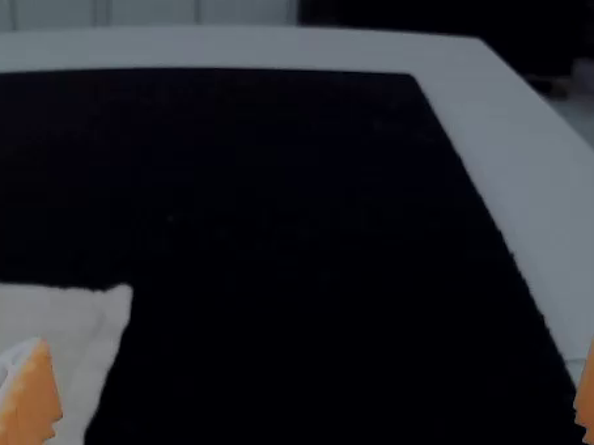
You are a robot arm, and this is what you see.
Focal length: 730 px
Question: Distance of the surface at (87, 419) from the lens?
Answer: approx. 13.6 inches

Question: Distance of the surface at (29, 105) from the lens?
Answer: approx. 29.0 inches

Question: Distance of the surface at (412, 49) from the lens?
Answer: approx. 40.8 inches

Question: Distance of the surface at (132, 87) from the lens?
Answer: approx. 31.2 inches

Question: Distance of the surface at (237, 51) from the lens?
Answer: approx. 37.9 inches

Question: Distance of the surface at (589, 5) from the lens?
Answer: approx. 146.5 inches

